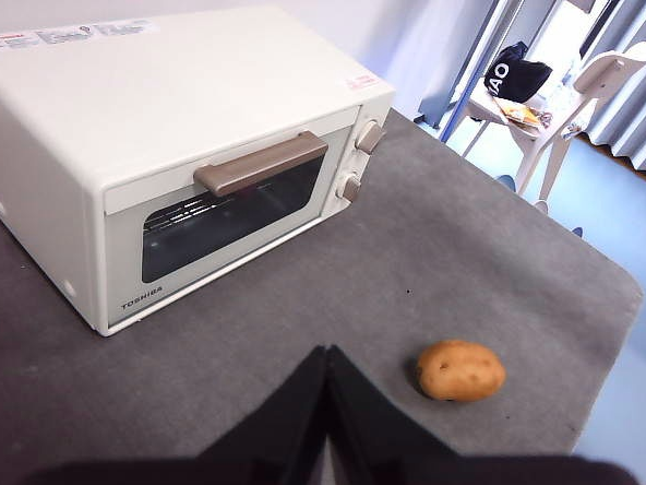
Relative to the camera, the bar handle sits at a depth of 38.8 cm.
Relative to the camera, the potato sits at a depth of 50.3 cm.
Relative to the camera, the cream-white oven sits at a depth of 36.8 cm.
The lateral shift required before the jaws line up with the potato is 13.2 cm right.
